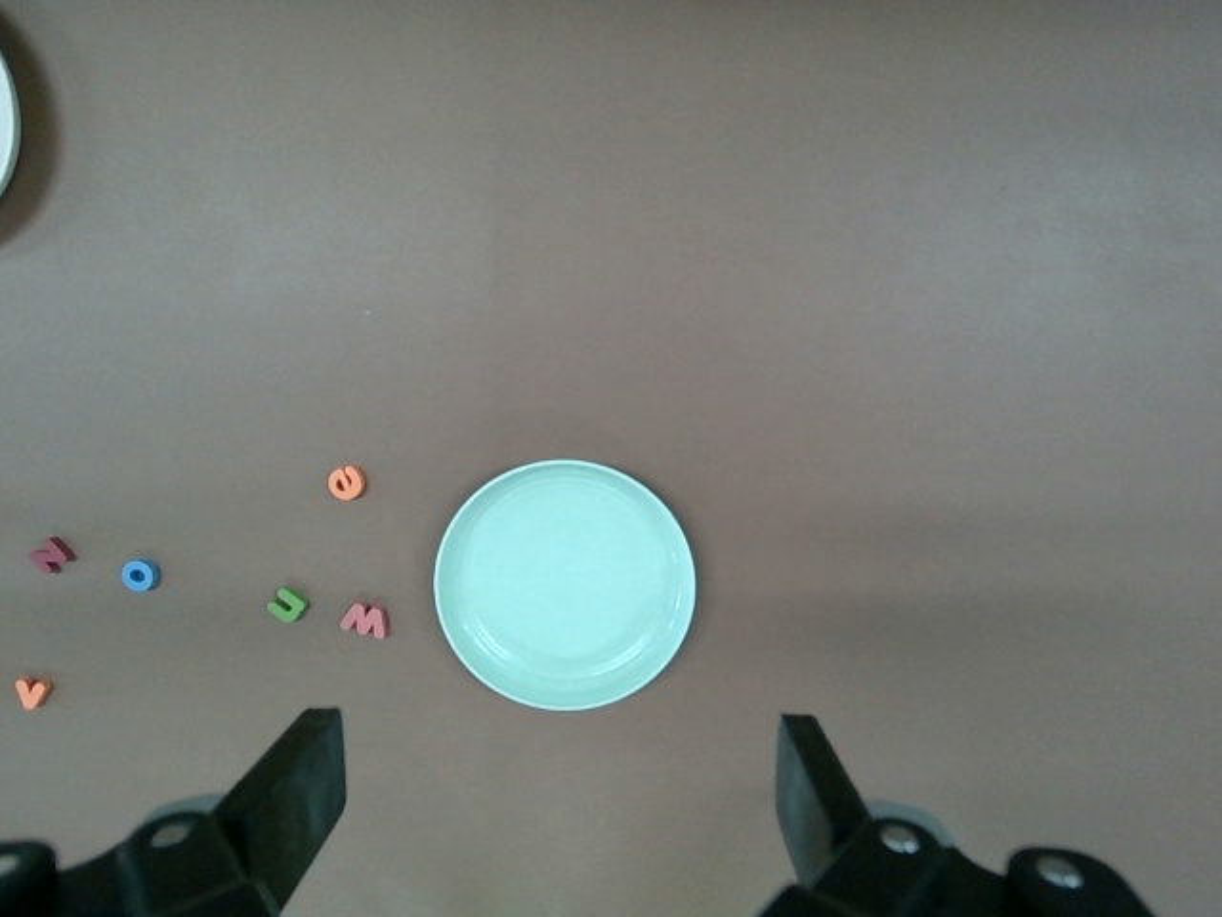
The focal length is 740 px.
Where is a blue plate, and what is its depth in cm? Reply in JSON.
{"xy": [566, 572], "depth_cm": 58.2}
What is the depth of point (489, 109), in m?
0.53
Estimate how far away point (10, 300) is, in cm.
55.6
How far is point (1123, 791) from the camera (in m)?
0.61
